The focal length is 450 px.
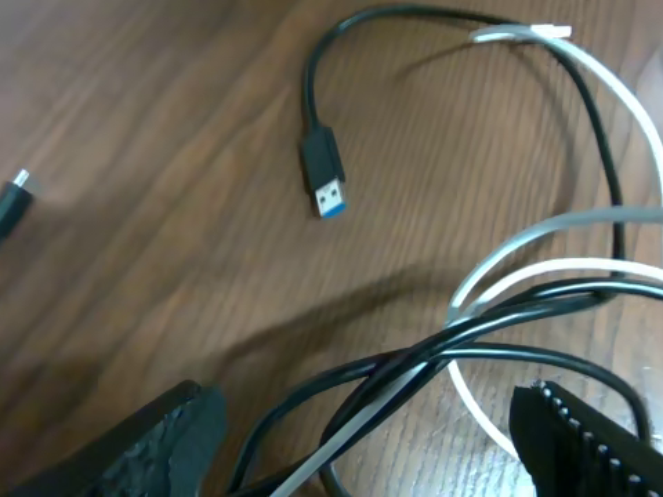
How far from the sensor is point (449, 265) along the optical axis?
184mm

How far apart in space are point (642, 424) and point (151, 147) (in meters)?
0.227

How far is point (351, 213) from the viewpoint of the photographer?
0.192 metres

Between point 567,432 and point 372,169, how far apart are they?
144 millimetres

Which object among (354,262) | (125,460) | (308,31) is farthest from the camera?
(308,31)

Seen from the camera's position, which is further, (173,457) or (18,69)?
(18,69)

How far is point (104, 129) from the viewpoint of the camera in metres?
0.203

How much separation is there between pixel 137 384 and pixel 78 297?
0.041 m

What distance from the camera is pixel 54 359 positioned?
0.539 feet

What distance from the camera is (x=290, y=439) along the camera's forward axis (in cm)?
15.6

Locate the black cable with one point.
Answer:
(310, 84)

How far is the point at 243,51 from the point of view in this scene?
0.225 metres

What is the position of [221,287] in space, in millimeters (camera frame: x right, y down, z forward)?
(-42, 15, 176)

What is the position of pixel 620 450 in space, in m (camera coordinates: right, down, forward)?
(0.043, 0.030, 0.062)

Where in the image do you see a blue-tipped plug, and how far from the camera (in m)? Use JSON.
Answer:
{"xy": [323, 176], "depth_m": 0.192}

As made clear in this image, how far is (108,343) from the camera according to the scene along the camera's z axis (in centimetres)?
16.7

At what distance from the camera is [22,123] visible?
0.203 m

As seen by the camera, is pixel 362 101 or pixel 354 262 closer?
pixel 354 262

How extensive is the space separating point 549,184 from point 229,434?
0.562ft
